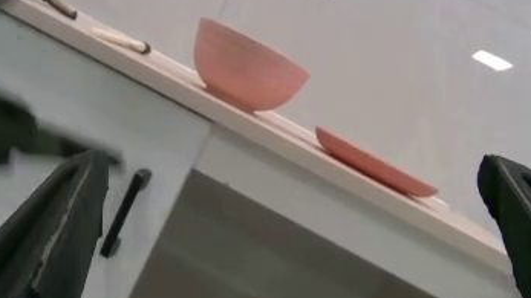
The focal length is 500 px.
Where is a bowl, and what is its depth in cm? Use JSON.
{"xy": [253, 78], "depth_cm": 55.5}
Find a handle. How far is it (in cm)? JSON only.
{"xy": [141, 179], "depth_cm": 51.1}
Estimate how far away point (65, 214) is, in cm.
10.0
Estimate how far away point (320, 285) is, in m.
1.061
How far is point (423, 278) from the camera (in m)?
0.516
